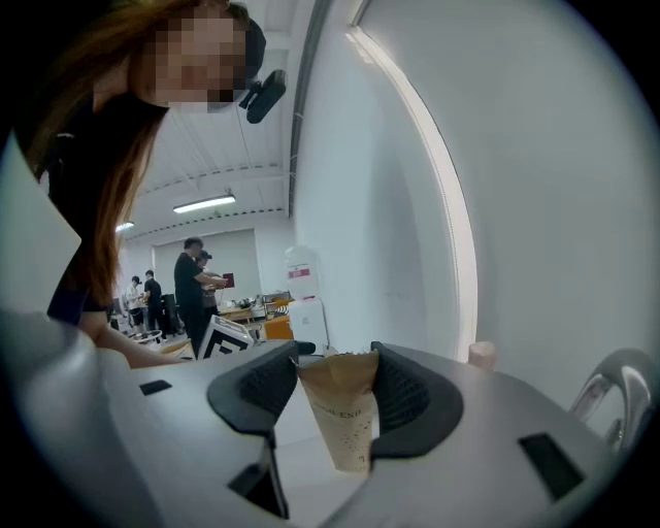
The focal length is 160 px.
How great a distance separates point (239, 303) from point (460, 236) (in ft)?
15.11

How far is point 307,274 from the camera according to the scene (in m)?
1.38

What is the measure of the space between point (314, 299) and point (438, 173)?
129.0 centimetres

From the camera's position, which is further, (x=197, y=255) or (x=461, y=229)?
(x=197, y=255)

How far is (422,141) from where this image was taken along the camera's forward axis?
1.000ft

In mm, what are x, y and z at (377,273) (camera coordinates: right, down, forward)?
(143, 23, 475)

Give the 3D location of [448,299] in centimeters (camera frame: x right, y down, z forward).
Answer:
(25.3, 7.2, 29.1)

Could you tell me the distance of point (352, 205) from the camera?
0.58 m

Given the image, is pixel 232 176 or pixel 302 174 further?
pixel 232 176

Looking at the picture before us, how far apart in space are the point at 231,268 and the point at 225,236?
0.92 meters

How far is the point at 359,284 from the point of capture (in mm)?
621

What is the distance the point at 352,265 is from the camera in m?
0.67

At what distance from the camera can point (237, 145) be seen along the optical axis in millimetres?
1654

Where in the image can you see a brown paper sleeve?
(347, 413)

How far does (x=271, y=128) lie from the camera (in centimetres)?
153.9

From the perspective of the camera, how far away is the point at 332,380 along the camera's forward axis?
9.0 cm

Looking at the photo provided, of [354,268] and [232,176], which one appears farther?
[232,176]

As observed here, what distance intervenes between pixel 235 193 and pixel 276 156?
1396 millimetres
